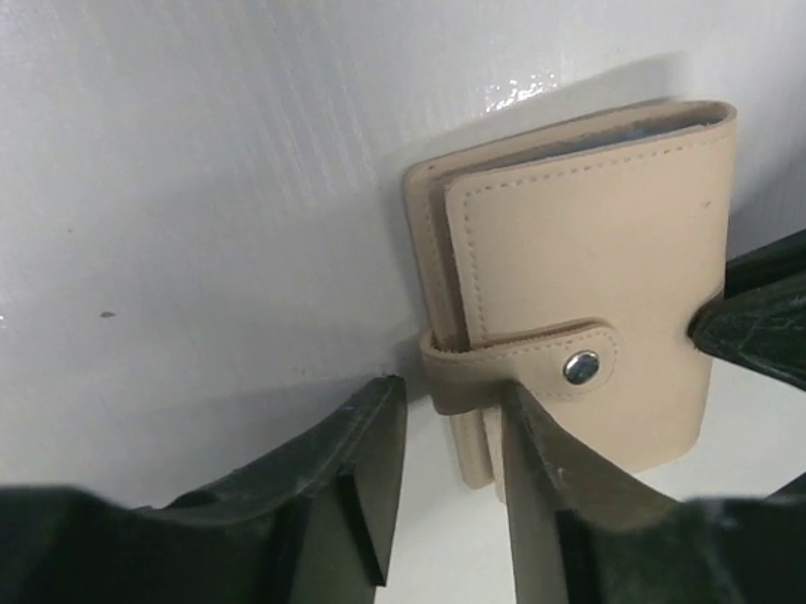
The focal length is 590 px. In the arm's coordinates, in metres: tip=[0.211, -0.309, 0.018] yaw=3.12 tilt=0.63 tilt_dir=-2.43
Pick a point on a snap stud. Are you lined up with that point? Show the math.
Snap stud: at (581, 366)
Going straight down, the gripper lands at: (446, 388)
Gap right in the image ≈ 0.031 m
Gap up in the image ≈ 0.006 m
Image right, in the arm's axes = (cos(yaw), sin(yaw)) = (cos(3.12), sin(3.12)) = (-1.000, 0.022)
Image up, in the arm's axes = (-sin(yaw), cos(yaw)) = (-0.022, -1.000)
Move = gap right * image right + gap up * image up = 0.031 * (-1.000, 0.022) + 0.006 * (-0.022, -1.000) = (-0.031, -0.005) m
New position = tip + move = (0.211, -0.309) + (-0.031, -0.005) = (0.180, -0.314) m
Distance to move = sqrt((-0.031)^2 + (-0.005)^2) = 0.031 m
Lined up (within 0.02 m)? 0.031 >= 0.02, so no
